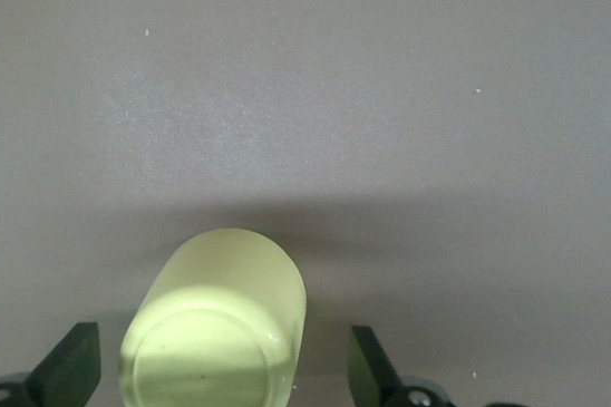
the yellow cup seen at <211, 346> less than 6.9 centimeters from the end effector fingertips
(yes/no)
Yes
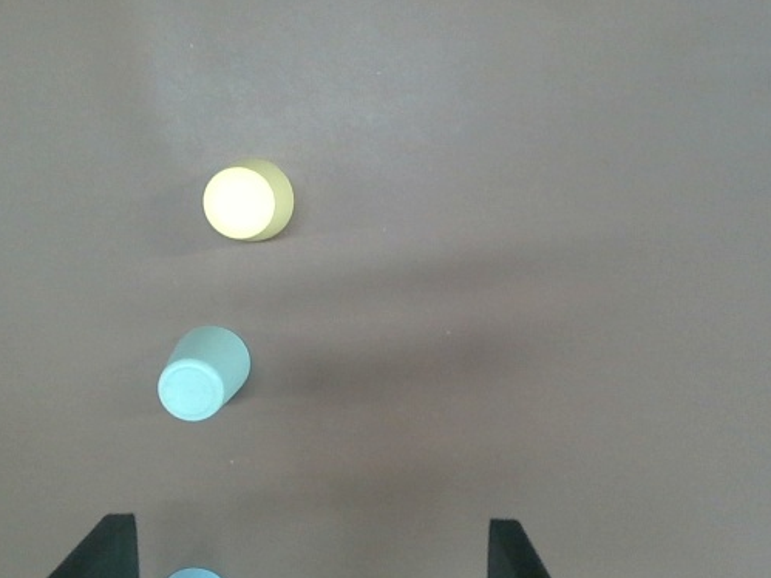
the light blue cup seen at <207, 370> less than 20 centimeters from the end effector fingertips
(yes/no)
No
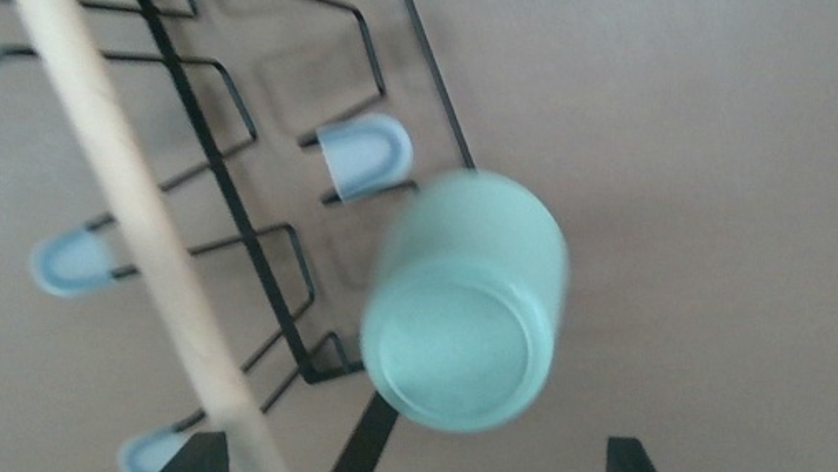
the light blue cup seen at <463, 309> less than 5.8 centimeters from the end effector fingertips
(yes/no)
Yes
